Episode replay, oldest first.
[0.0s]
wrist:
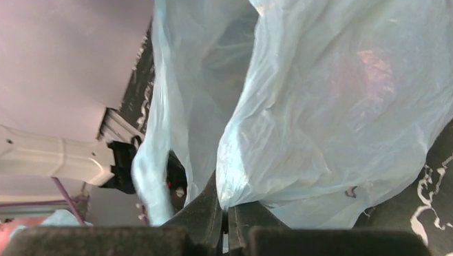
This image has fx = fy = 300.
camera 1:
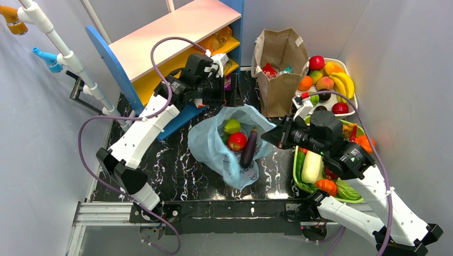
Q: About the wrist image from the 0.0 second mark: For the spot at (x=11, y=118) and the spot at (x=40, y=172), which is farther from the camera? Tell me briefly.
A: Looks like the spot at (x=11, y=118).
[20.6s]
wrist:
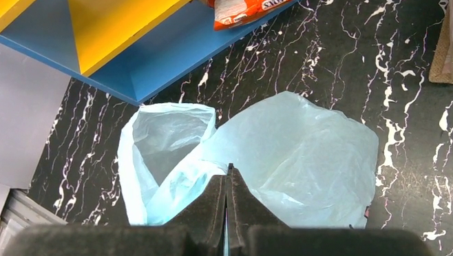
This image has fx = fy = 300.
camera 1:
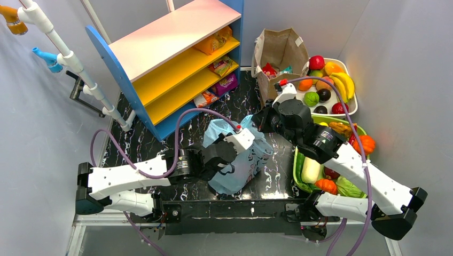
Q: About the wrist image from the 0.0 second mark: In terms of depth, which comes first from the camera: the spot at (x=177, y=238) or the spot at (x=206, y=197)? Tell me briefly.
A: It's the spot at (x=177, y=238).
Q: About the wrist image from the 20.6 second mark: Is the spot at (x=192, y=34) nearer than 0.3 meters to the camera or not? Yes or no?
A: no
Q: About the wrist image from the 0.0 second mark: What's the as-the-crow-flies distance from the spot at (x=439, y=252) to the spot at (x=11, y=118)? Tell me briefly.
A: Close to 0.843 meters.
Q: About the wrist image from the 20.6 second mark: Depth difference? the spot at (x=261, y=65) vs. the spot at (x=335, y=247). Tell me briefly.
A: Something like 0.469 meters.
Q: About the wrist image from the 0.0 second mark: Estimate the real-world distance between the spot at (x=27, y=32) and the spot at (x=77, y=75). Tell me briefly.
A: That's roughly 0.139 meters.
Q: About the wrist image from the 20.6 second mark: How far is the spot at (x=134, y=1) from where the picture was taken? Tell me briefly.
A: It's roughly 0.467 meters from the lens.
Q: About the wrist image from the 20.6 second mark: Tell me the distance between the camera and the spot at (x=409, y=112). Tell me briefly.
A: The camera is 0.384 meters from the spot at (x=409, y=112).
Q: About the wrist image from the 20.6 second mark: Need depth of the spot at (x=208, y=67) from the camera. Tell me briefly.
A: 0.549 meters, roughly.
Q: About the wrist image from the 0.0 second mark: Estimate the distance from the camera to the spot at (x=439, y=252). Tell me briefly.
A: Maybe 0.317 meters.
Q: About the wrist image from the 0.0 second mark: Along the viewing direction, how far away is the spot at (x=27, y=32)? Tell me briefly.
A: I'd estimate 0.660 meters.
